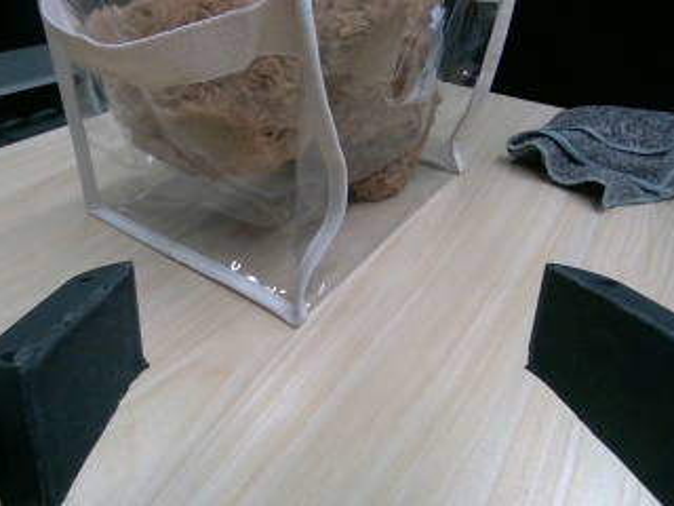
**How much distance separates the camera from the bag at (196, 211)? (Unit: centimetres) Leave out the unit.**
35.3

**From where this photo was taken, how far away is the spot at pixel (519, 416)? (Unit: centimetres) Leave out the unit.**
23.4

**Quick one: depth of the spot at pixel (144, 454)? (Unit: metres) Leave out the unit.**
0.199

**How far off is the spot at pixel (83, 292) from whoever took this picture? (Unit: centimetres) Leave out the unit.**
7.5

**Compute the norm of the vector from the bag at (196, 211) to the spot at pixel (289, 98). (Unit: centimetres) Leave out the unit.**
15.4

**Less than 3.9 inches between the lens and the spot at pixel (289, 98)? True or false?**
False.

